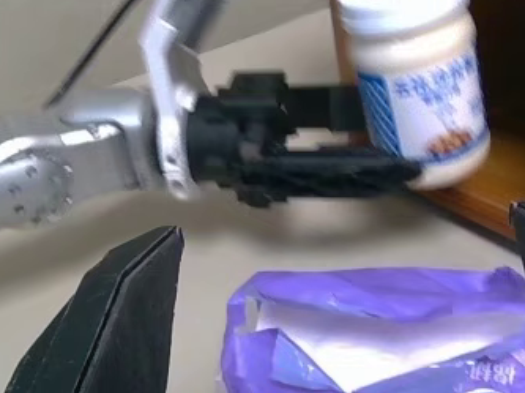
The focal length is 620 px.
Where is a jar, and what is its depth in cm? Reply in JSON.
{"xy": [404, 10], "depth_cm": 26.8}
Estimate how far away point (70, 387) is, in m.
0.068
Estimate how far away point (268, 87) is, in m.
0.330
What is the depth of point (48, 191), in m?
0.311
